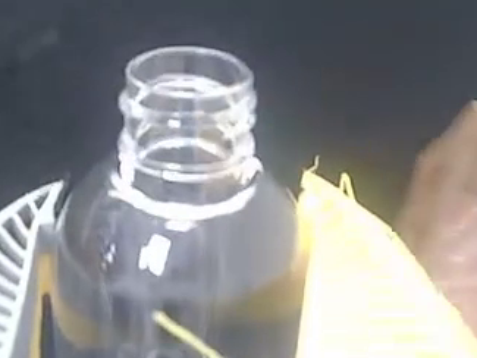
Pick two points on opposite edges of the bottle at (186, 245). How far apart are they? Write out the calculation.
Real span ≈ 4.1 cm
Edge pixels: (57, 245), (303, 245)
Span in pixels = 303 − 57 = 246 px
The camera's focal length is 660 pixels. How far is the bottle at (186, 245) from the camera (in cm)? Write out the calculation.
Depth = focal length × real span ÷ span in pixels = 660 × 4.1 ÷ 246 = 11.0 cm
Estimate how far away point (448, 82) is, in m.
0.370
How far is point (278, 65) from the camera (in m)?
0.355
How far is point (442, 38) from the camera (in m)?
0.388
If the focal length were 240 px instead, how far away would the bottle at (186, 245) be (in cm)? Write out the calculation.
Depth = focal length × real span ÷ span in pixels = 240 × 4.1 ÷ 246 = 4.0 cm
